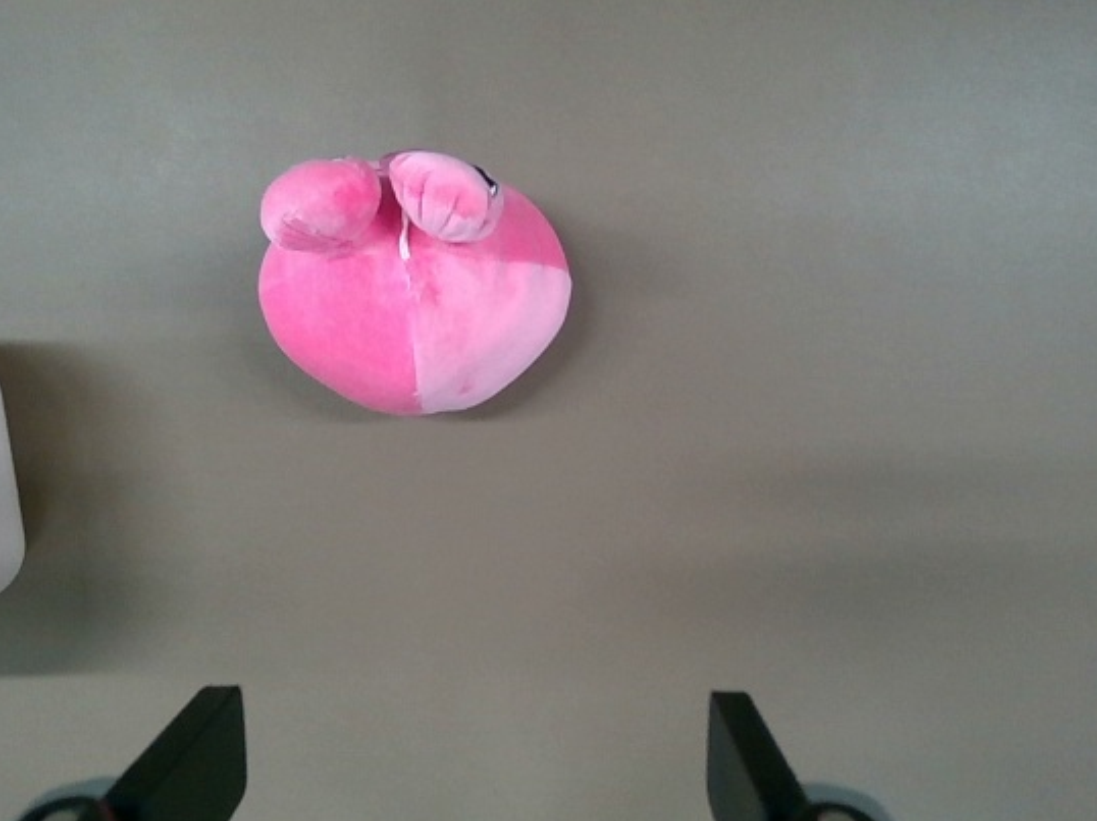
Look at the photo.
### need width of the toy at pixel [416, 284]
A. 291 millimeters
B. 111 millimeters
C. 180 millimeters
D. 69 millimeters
C

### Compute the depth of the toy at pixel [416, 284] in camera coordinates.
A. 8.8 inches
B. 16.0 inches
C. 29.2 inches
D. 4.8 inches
B

